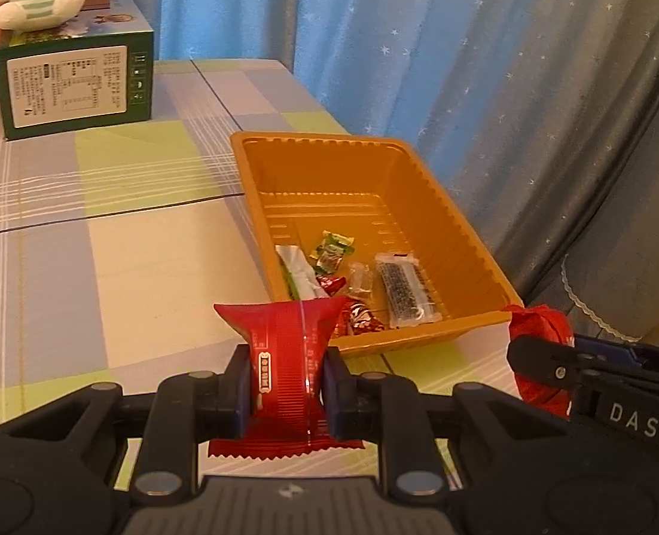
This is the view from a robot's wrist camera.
<question>Need to know if the surface at (518, 347) is further from the camera than the surface at (563, 196). (yes/no)</question>
<answer>no</answer>
<question>The surface at (222, 400): more than 20 cm from the lens or not? (yes/no)</question>
<answer>no</answer>
<question>does the surface at (405, 101) sit closer to the lens than the surface at (525, 311) does
(yes/no)</question>
<answer>no</answer>
<question>what depth is the surface at (236, 89) at</question>
<answer>about 65.6 cm</answer>
<question>Could you work out the distance between the surface at (191, 286) and the surface at (236, 89)?</question>
<answer>about 41.0 cm</answer>
<question>distance from camera to the surface at (191, 286)?</question>
<answer>about 37.6 cm</answer>
